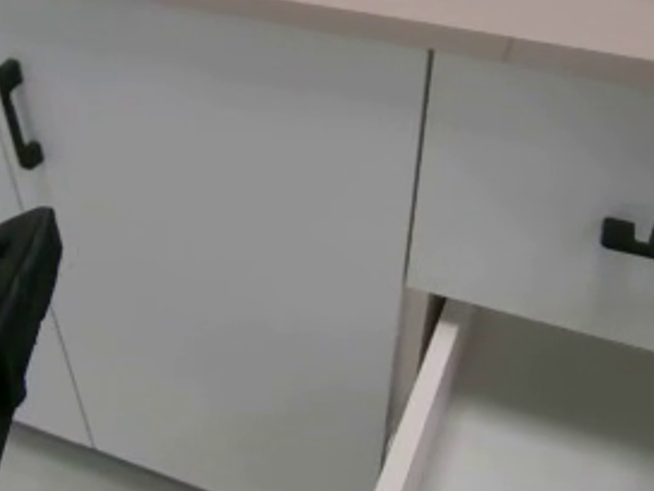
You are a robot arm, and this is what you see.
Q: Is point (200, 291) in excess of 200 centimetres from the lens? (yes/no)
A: no
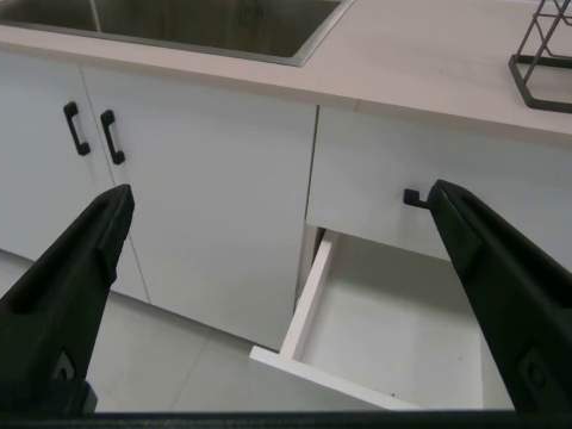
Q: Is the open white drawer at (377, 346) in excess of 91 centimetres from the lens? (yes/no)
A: no
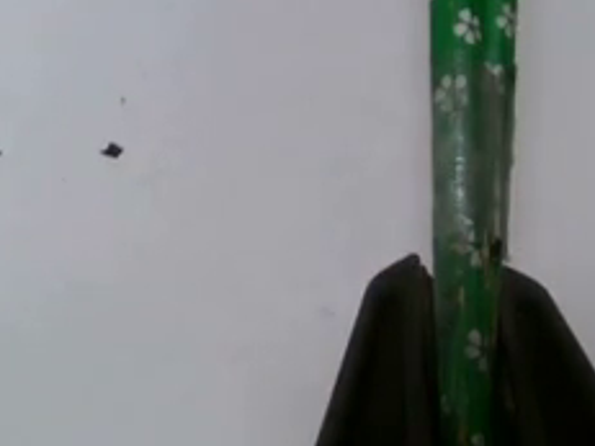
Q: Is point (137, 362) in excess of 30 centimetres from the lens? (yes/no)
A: no
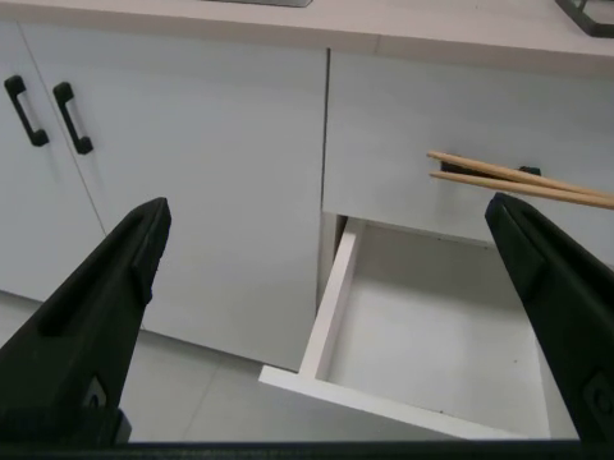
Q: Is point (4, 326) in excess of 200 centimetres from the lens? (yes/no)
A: no
